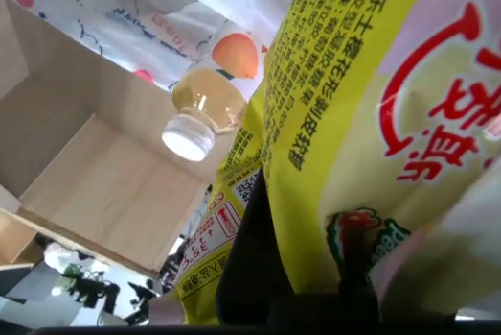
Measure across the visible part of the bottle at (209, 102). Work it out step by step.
True size ≈ 11.6 cm
Edges: (172, 150), (256, 42)
Size in pixels = √((256 - 172)² + (150 - 42)²) = 137 px
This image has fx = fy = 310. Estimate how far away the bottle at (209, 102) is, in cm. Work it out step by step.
Depth = focal length · true size / size in pixels = 310 · 11.6 / 137 = 26.2 cm
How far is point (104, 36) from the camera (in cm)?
32.6
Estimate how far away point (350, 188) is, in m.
0.060
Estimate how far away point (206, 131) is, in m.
0.245
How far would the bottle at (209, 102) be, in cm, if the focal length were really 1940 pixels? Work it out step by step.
Depth = focal length · true size / size in pixels = 1940 · 11.6 / 137 = 164.3 cm
